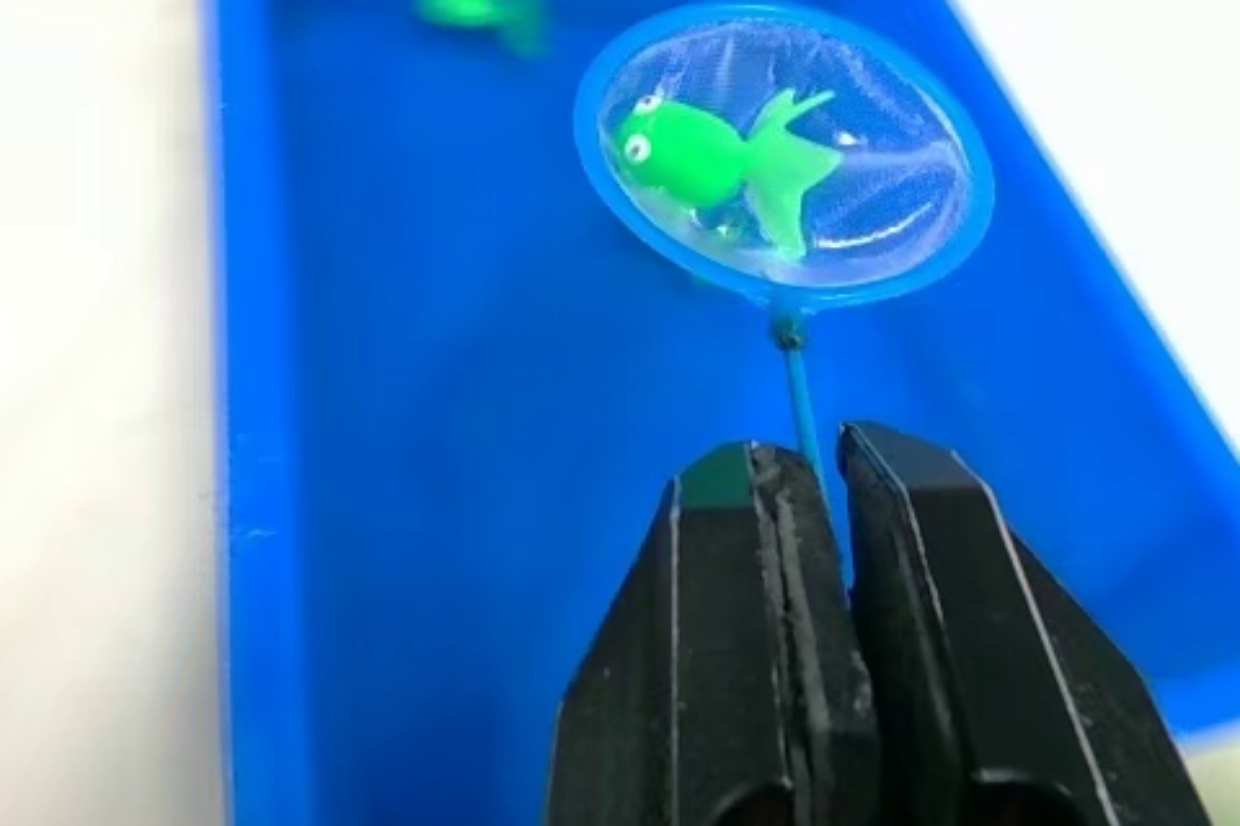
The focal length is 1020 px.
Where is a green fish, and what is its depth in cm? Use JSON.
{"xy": [685, 151], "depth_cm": 18.3}
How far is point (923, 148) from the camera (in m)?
0.191
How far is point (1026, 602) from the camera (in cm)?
6.5
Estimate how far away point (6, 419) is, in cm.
20.5
